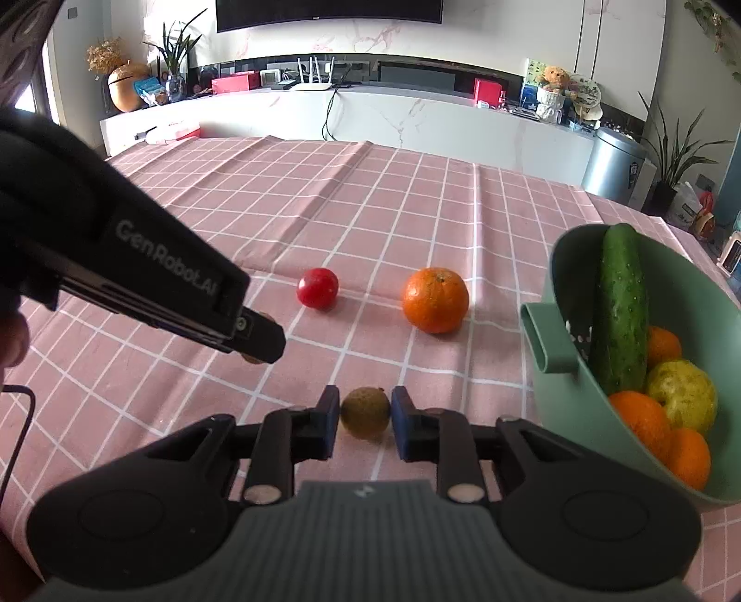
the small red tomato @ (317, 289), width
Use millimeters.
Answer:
The span of the small red tomato @ (317, 289) from edge to edge is 26 mm.
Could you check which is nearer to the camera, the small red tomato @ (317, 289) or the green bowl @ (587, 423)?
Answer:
Between the small red tomato @ (317, 289) and the green bowl @ (587, 423), the one that comes first in depth is the green bowl.
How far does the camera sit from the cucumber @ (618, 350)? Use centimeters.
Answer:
Measured from the camera, the cucumber @ (618, 350) is 14.7 cm away.
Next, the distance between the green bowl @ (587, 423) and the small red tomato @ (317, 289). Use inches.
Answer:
In the real scene, the green bowl @ (587, 423) and the small red tomato @ (317, 289) are separated by 6.9 in, point to point.
